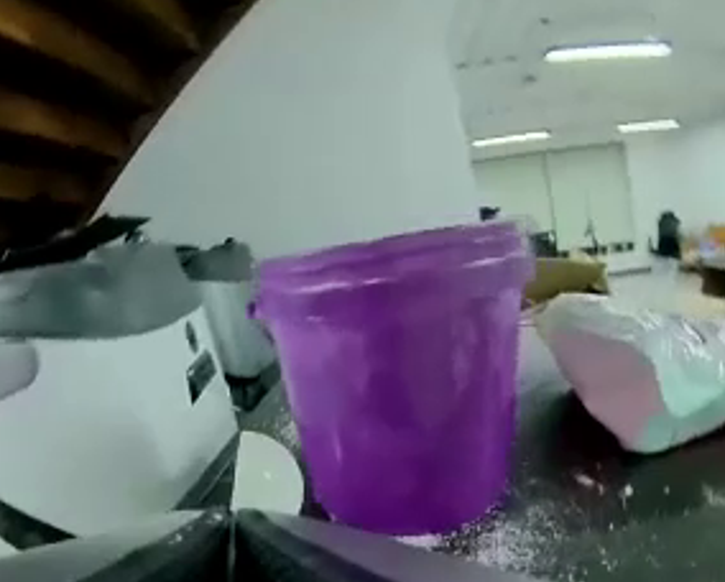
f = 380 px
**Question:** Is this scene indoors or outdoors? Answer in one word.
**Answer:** Indoors

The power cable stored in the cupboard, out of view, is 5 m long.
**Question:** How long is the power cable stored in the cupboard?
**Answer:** The power cable is 5 m long.

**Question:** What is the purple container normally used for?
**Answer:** Holding or storing things

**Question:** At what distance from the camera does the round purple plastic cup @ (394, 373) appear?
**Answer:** Looks like 18.4 centimeters.

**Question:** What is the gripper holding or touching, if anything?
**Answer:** A pale, rounded object is right by the gripper's tips, but it isn't clear whether the gripper is holding it.

